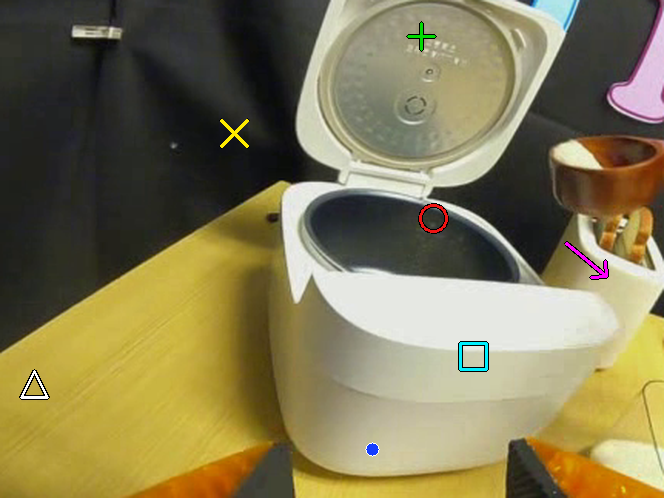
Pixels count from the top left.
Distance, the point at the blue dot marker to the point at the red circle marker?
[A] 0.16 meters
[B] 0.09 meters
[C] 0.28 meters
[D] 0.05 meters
C
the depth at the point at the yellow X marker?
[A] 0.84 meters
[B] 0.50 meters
A
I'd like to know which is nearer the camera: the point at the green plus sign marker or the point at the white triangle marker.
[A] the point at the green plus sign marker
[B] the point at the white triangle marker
B
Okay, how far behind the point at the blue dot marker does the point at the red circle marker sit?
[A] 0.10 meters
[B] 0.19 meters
B
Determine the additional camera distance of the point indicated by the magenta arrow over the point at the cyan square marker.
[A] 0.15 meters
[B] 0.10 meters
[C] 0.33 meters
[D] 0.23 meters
D
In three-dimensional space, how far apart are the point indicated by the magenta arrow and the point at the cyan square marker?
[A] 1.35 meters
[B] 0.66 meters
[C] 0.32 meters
C
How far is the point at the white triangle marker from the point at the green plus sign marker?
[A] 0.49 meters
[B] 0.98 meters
A
